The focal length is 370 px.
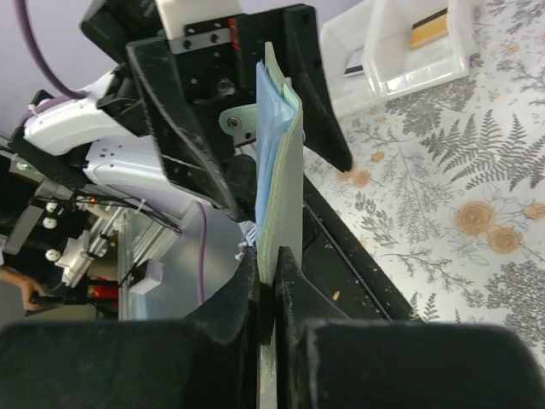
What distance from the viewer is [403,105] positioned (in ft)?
1.775

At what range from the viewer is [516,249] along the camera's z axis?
352mm

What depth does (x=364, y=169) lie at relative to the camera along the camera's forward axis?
1.777ft

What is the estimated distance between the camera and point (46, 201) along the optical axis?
2.535ft

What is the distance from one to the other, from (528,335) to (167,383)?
380 mm

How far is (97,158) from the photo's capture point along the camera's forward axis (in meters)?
0.535

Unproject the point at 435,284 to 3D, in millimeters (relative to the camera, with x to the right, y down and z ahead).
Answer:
(175, 86, 393)

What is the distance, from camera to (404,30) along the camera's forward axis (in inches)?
22.58

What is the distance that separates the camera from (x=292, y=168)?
14.1 cm

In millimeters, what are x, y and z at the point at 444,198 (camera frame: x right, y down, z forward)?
(201, -6, 428)

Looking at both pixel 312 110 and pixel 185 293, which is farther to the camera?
pixel 185 293

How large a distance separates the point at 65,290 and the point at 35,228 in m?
0.418

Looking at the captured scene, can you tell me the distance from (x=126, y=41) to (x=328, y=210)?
36.8 cm

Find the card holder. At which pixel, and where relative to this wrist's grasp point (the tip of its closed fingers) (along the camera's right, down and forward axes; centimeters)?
(280, 196), offset (0.4, -2.3, -2.0)

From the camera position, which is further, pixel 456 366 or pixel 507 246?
pixel 507 246

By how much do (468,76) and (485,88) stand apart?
0.117 feet

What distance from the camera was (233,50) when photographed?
0.870 feet

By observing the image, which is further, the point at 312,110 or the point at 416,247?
the point at 416,247
